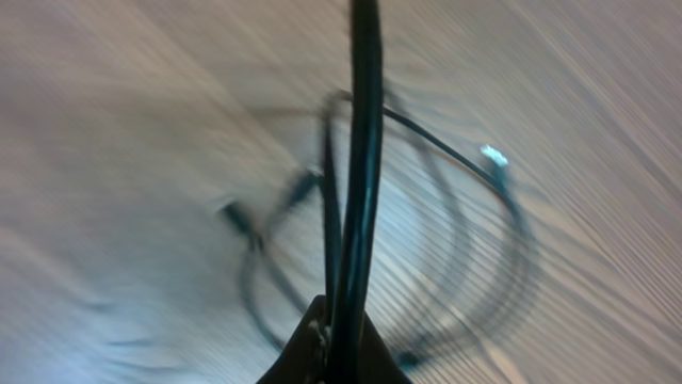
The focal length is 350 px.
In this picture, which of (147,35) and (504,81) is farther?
(504,81)

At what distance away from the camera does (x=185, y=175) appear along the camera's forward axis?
245 mm

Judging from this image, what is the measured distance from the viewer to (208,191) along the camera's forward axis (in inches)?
9.75

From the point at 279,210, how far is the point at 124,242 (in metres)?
0.110

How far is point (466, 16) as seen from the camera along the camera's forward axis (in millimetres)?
276

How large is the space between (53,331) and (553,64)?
42.9 centimetres

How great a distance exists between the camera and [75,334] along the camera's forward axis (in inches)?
9.31

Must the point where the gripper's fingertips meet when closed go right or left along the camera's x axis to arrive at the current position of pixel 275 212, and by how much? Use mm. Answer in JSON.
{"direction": "left", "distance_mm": 48}

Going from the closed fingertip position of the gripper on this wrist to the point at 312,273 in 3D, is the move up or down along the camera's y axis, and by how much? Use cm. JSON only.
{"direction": "down", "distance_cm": 2.7}

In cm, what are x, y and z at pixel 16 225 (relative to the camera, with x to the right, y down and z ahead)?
(-21.9, 2.2, 23.0)

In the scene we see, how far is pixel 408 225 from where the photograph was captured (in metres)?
0.270

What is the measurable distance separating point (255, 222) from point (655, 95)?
360 mm

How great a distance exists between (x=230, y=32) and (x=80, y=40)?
0.329 feet

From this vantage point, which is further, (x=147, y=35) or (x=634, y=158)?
(x=634, y=158)

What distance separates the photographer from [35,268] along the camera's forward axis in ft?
0.762

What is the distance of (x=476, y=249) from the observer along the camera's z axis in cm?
27.8

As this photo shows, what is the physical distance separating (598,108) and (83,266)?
0.421m

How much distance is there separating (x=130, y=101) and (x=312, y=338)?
0.240 m

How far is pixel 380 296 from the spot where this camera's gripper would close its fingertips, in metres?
0.181

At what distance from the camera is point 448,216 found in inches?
10.81

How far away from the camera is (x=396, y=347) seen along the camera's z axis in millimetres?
270

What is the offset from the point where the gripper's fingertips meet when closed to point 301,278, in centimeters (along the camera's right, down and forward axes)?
(-3.0, 3.0, 16.3)

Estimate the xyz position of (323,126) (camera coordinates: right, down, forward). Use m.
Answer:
(-0.014, -0.050, 0.259)

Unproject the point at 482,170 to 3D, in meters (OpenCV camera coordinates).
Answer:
(0.113, -0.018, 0.278)

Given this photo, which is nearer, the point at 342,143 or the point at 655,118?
the point at 342,143
